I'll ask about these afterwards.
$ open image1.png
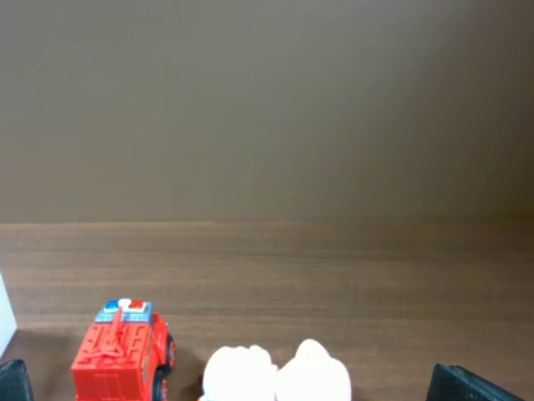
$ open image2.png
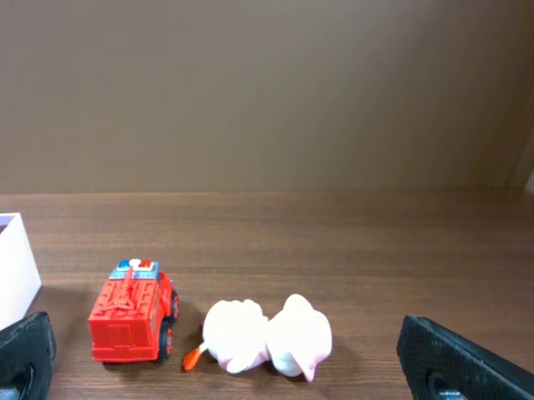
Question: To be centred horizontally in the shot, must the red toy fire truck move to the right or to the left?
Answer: right

